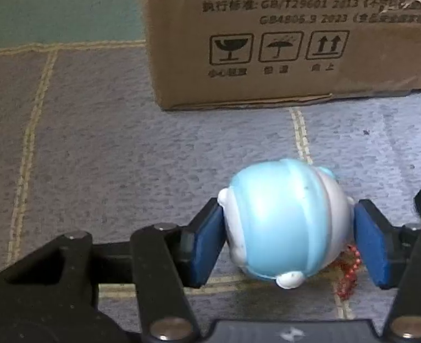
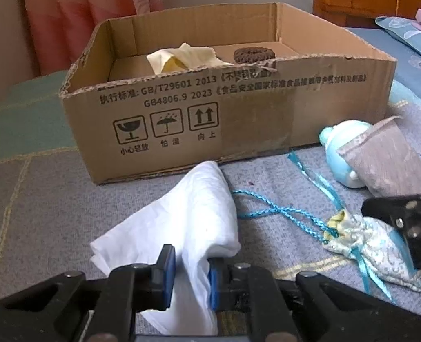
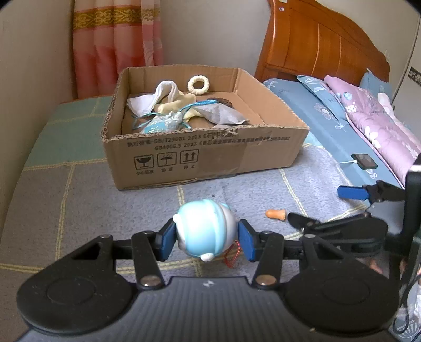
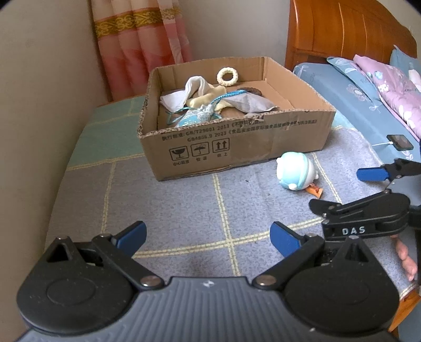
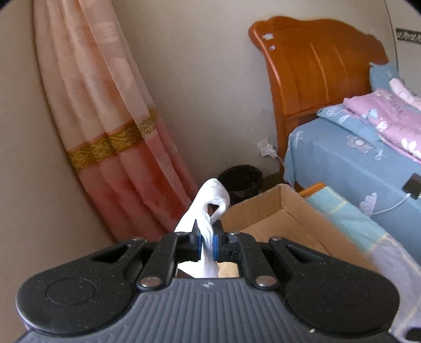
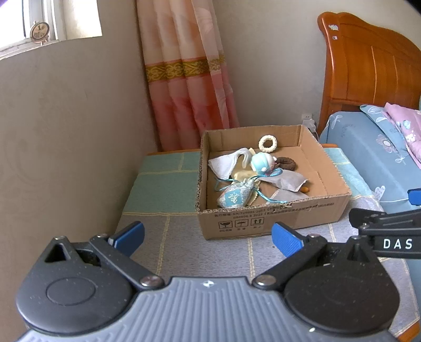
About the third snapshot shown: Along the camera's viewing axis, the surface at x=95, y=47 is 45.2 centimetres out.
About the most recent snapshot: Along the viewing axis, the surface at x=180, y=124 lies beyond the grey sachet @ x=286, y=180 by 40.4 centimetres.
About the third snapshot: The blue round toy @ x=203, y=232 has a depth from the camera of 12.6 centimetres.
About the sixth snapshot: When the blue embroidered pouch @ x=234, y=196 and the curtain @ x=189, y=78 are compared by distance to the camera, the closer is the blue embroidered pouch.
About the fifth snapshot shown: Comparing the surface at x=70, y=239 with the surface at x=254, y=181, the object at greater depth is the surface at x=254, y=181.
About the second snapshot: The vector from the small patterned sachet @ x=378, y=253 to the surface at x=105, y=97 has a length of 18.3 centimetres.
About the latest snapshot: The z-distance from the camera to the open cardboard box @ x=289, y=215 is 28.0 centimetres.
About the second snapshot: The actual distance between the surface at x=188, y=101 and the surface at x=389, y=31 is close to 112.8 centimetres.
